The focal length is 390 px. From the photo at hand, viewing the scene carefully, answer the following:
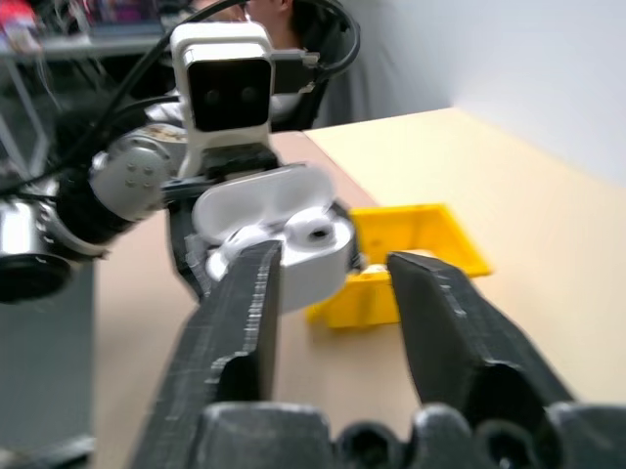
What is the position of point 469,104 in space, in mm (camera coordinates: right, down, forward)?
(367, -295, 868)

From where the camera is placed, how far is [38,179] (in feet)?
0.940

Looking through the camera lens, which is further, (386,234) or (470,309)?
(386,234)

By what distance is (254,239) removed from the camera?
0.440ft

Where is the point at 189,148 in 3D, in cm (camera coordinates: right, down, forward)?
(-6.4, -4.7, 20.8)

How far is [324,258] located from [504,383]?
7.9cm

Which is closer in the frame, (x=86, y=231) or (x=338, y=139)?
(x=86, y=231)

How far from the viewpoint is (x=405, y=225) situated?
1.390 feet

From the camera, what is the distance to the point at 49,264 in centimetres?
29.6

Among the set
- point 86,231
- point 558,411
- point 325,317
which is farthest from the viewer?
point 325,317

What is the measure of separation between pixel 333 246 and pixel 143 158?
182 millimetres

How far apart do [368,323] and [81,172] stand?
0.890 feet

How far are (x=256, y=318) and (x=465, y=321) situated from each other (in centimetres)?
3.5

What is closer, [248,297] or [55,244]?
[248,297]

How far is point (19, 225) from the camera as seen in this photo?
0.944 feet

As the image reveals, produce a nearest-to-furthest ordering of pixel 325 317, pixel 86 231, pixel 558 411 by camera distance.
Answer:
pixel 558 411
pixel 86 231
pixel 325 317

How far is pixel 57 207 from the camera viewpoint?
11.08 inches

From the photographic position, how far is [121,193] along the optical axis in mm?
274

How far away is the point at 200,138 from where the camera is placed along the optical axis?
0.200 meters

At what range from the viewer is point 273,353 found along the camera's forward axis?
73 millimetres

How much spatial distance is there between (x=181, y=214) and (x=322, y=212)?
0.073m

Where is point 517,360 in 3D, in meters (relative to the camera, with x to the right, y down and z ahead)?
(0.033, 0.020, 0.060)
